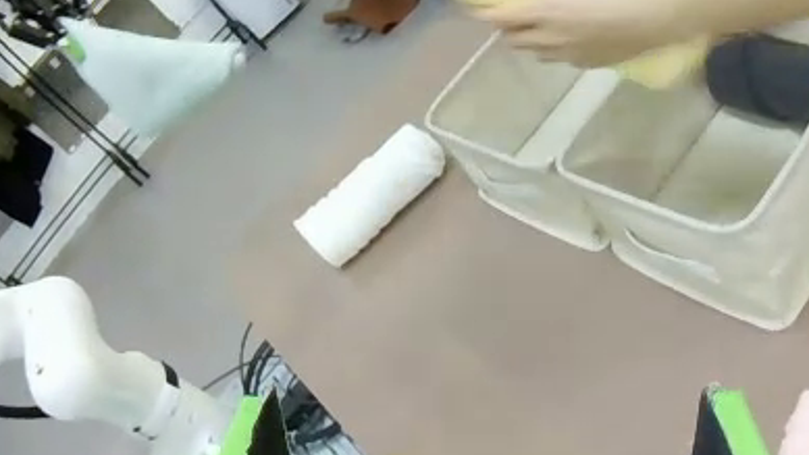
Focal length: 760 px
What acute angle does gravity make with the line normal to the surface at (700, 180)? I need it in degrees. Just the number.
1
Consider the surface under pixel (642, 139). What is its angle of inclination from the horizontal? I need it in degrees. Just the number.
89
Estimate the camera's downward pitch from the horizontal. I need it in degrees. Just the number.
36
